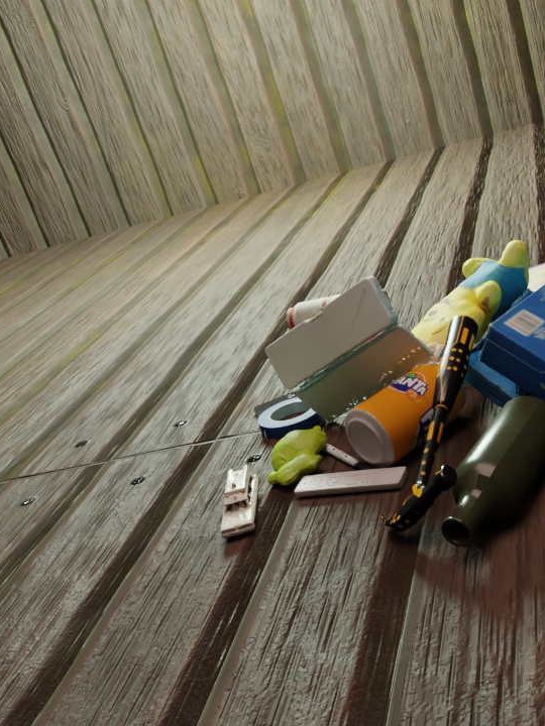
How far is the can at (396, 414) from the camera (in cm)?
109.6
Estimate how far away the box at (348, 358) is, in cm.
116.8
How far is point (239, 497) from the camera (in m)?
1.03
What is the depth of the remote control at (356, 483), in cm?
104.6
